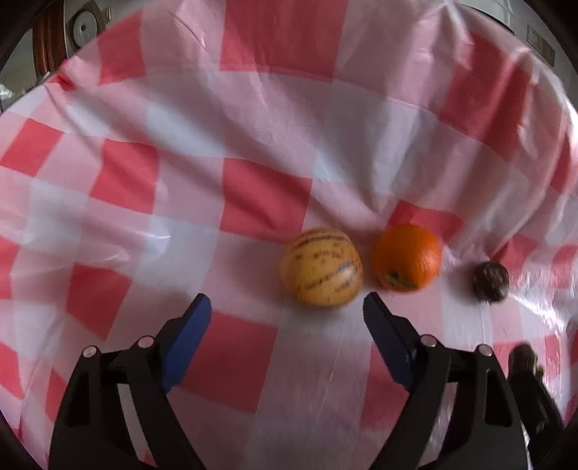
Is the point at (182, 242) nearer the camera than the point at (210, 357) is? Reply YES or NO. NO
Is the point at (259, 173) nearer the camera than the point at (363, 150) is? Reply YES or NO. NO
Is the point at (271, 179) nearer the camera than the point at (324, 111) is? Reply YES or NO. NO
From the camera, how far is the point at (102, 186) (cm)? Somewhere near 12.0 centimetres.
